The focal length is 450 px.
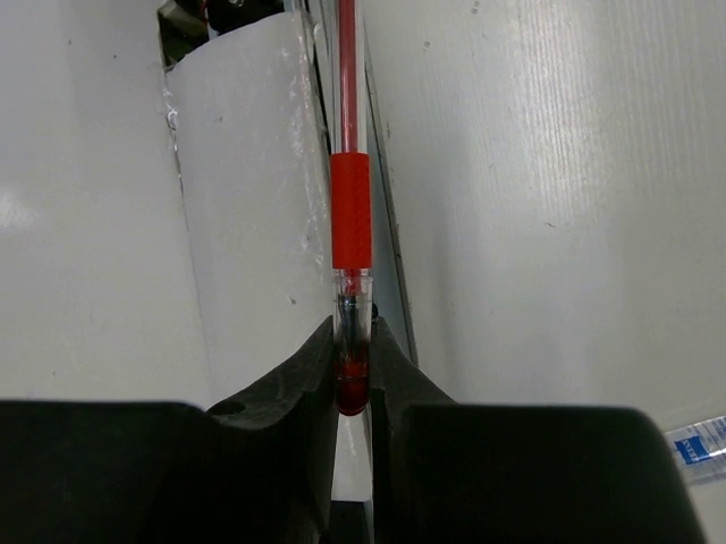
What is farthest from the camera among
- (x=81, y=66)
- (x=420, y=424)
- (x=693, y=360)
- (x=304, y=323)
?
(x=81, y=66)

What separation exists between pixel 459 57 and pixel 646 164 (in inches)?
5.78

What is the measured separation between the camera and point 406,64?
335 mm

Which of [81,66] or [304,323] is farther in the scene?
[81,66]

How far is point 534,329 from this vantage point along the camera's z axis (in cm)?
31.2

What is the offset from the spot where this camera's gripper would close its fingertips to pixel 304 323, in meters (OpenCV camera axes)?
(-0.051, 0.026, 0.222)

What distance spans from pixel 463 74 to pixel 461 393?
0.771ft

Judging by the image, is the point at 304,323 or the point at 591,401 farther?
the point at 304,323

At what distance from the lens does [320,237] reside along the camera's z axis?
362mm

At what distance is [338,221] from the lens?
0.372 ft

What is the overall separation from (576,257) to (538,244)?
0.027 metres

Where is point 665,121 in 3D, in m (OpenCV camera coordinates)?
(0.185, -0.093, 0.278)

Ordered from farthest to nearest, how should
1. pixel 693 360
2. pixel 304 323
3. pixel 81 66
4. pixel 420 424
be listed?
pixel 81 66 > pixel 304 323 > pixel 693 360 > pixel 420 424

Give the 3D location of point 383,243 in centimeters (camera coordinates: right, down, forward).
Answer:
(0.9, -2.0, 35.3)

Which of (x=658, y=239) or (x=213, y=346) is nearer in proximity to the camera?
(x=658, y=239)

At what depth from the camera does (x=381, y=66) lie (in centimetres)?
34.2

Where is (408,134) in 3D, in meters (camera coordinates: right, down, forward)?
(0.027, -0.102, 0.337)

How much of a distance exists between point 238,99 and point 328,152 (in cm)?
9.1

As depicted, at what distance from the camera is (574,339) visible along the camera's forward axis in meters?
0.304

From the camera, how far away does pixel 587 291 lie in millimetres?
299

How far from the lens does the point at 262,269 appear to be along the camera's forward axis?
38.3cm

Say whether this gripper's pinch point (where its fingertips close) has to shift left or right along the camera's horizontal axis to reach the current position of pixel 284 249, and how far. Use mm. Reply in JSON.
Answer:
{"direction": "left", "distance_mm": 69}

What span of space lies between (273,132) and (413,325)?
0.646 ft

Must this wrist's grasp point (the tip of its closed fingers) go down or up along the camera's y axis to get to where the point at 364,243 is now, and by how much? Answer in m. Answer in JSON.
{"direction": "up", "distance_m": 0.026}

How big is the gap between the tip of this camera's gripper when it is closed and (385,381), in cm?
6.0

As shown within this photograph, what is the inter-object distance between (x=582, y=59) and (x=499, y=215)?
11.5cm

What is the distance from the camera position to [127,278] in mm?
446
